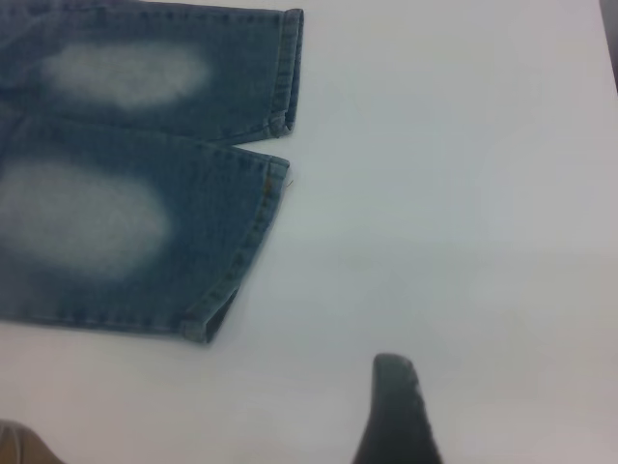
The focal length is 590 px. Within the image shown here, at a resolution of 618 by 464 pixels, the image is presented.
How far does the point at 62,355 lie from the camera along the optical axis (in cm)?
43.6

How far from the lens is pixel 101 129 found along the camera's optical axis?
538mm

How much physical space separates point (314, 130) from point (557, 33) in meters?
0.26

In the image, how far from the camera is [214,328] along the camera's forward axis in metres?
0.44

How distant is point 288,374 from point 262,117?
9.54 inches

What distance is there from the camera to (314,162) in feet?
1.69

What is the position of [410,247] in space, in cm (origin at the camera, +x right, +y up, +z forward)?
(8.4, -0.8, 46.2)

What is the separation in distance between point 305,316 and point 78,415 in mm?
172

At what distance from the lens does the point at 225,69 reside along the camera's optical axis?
0.58 meters

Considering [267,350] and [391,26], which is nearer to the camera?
[267,350]

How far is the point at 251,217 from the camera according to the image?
1.583ft

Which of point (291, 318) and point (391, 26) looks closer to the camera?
point (291, 318)

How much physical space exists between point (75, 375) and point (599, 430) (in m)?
0.36

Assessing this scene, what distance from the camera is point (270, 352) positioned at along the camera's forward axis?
0.42 metres

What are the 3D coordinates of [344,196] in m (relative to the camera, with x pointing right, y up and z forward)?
(0.034, 0.034, 0.492)

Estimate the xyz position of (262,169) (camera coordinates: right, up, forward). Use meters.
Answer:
(-0.035, 0.058, 0.499)

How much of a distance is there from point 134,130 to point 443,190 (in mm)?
278

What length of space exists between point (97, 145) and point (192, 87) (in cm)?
10.7

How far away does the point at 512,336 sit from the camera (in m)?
0.42

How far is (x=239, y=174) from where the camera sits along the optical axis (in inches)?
19.71
